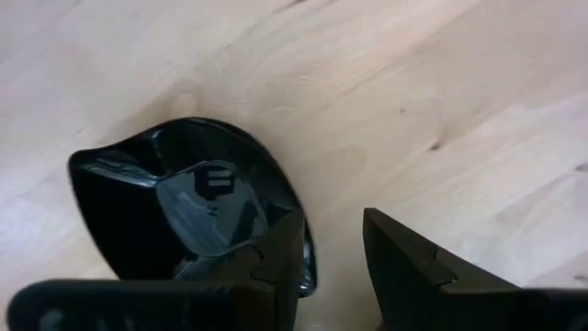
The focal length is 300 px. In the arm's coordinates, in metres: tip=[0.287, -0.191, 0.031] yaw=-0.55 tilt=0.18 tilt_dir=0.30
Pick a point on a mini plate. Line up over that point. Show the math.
Mini plate: pixel (175, 216)
Spot straight below the gripper: (308, 190)
Error right in the picture ≈ -0.060 m
Error up in the picture ≈ -0.006 m
Picture right, in the arm's axes = (cos(yaw), sin(yaw)) = (cos(-0.55), sin(-0.55)) = (0.853, -0.523)
Picture up, in the arm's axes = (-sin(yaw), cos(yaw)) = (0.523, 0.853)
Move = error right × picture right + error up × picture up = -0.060 × (0.853, -0.523) + (-0.006) × (0.523, 0.853) = (-0.054, 0.026) m
Target = tip + move = (0.287, -0.191) + (-0.054, 0.026) = (0.233, -0.165) m
Distance to move = √((-0.054)² + 0.026²) = 0.060 m
Lined up before the move (within 0.02 m)? 0.060 ≥ 0.02, so no
